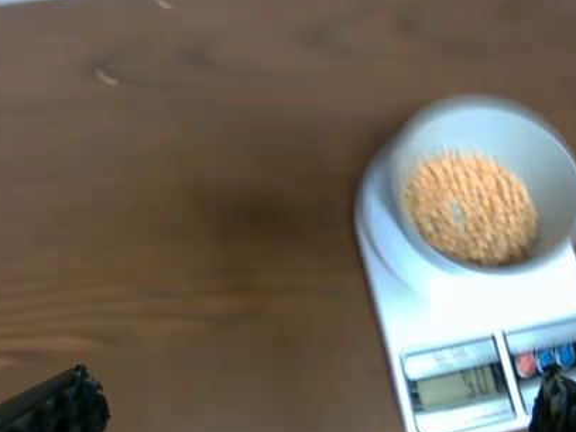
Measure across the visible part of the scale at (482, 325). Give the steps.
True span ≈ 13.1 cm
Opposite edges: (372, 291), (575, 242)
Apparent span = √((575 - 372)² + (291 - 242)²) = 209 px
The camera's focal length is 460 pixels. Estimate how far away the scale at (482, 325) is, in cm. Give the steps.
Distance from the camera = focal length · true span / apparent span = 460 · 13.1 / 209 = 28.8 cm
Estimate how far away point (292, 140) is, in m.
0.389
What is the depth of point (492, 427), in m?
0.298
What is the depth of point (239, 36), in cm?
42.9
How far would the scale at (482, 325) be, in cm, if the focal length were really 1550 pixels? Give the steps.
Distance from the camera = focal length · true span / apparent span = 1550 · 13.1 / 209 = 97.2 cm
